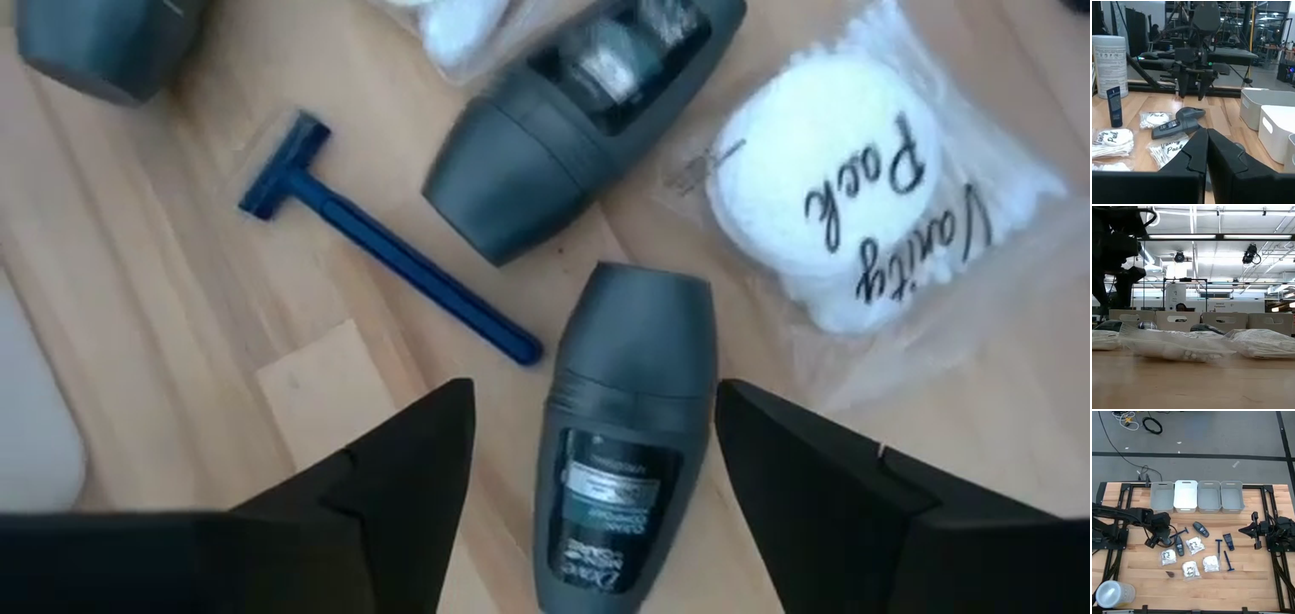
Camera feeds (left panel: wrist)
Question: The blue razor at pixel <383, 256> is the target. How far do I shift sideways and vertically to align in meters?
Answer: left: 0.064 m, up: 0.012 m

Question: How far ahead, along the approach direction, is the blue razor at pixel <383, 256> from the gripper fingers in meters?
Answer: about 0.076 m

